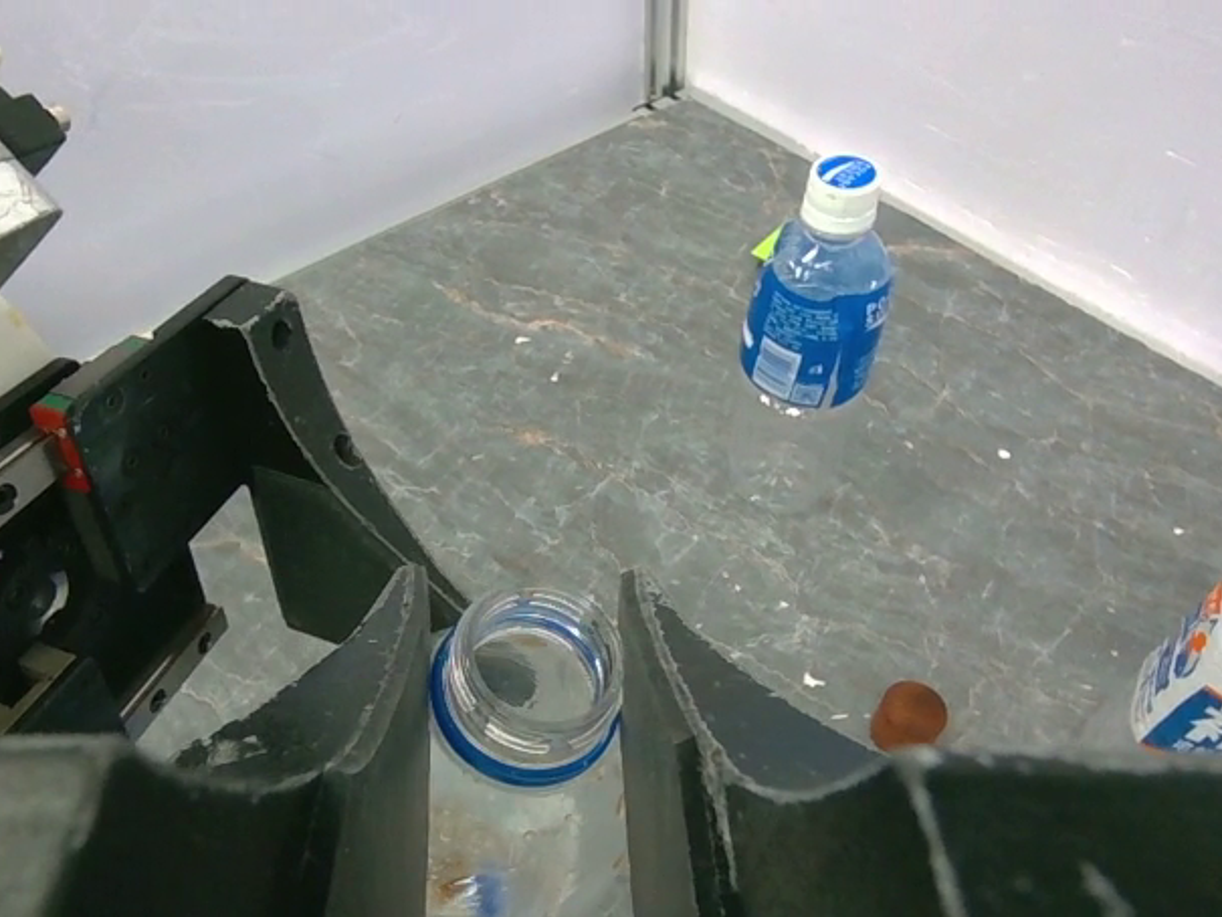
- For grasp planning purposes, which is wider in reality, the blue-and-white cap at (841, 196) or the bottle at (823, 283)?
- the bottle
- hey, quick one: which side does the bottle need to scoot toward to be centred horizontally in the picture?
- left
